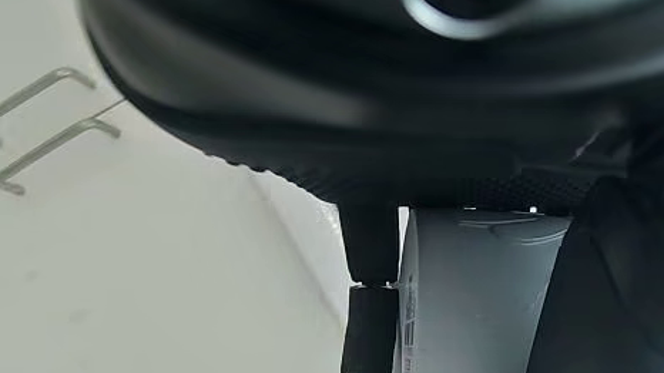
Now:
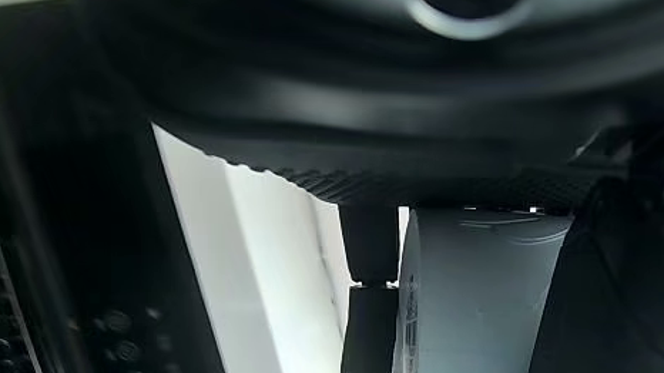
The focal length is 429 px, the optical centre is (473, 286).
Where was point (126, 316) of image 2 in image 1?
out of view
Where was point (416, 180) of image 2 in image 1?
on the gripper
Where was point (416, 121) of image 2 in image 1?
on the gripper
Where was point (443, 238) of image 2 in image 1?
moved
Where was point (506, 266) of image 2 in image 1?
moved
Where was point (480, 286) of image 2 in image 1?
moved
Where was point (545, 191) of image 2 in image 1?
on the gripper
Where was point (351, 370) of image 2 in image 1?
on the gripper
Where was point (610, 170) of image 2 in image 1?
on the gripper
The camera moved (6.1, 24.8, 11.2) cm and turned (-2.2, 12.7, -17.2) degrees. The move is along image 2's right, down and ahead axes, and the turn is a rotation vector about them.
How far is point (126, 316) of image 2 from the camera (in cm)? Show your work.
Match in image 1: out of view, so can't triangulate
Depth ~ 34.7 cm
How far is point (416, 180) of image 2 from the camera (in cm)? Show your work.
Match in image 1: it moves with the camera, so can't triangulate
Depth ~ 8.5 cm
